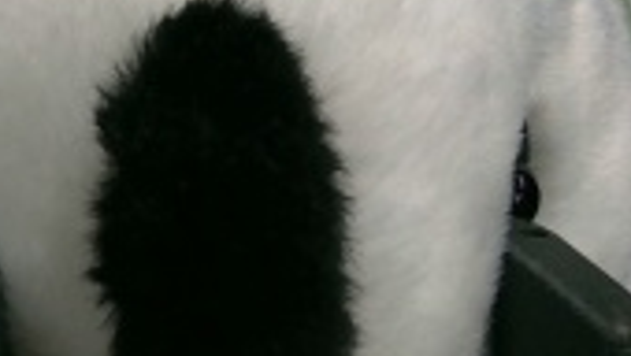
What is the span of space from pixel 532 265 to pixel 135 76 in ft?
0.15

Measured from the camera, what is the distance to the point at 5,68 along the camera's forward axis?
0.07 meters

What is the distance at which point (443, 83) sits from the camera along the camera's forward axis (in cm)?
7.9

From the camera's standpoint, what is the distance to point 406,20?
74mm

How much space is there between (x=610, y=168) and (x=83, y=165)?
8.3 cm

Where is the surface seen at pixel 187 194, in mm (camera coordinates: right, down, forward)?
(-12, 2, 73)

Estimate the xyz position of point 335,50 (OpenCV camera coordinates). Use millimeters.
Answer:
(1, -11, 73)

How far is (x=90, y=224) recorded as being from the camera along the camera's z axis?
0.246 ft

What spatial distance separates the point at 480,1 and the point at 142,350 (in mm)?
53

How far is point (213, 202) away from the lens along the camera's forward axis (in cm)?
7.3

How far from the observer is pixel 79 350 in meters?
0.08

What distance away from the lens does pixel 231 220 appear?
2.89 inches

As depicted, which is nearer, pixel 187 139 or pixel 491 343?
pixel 187 139

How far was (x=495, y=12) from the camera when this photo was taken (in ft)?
0.31

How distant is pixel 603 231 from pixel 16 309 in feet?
0.28

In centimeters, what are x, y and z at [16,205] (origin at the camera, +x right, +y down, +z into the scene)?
(-3.0, 0.3, 7.7)

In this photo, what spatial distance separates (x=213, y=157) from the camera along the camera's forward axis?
72 millimetres

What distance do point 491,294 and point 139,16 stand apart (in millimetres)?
47
